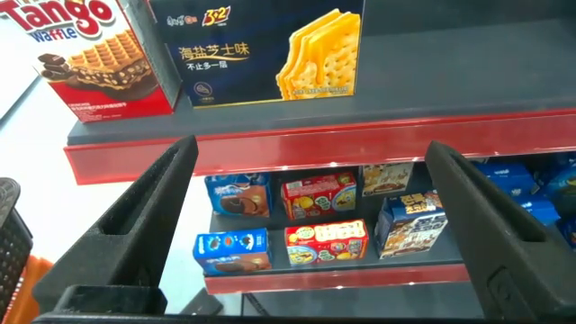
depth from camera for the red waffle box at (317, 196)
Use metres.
0.572
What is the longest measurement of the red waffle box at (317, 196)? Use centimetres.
14.0
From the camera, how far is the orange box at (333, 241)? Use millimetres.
511
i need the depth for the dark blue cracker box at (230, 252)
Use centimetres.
51.5
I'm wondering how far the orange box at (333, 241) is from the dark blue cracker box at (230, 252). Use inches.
7.0
